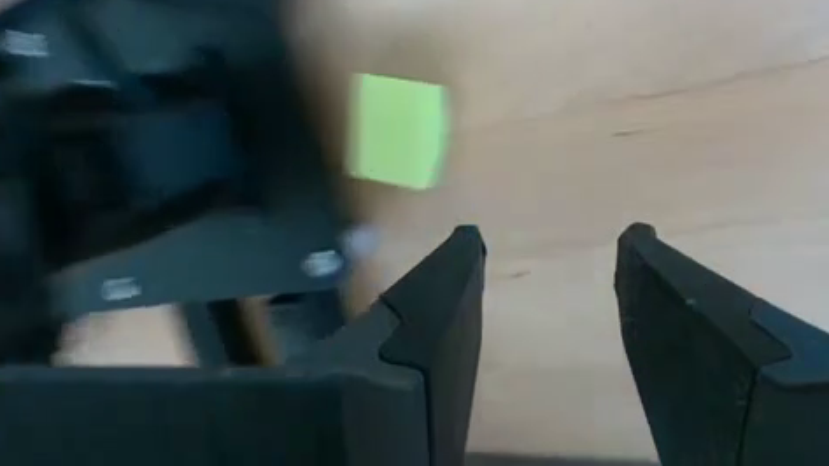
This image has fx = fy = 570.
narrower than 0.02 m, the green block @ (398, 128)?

No.

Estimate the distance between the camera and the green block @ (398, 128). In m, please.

0.189

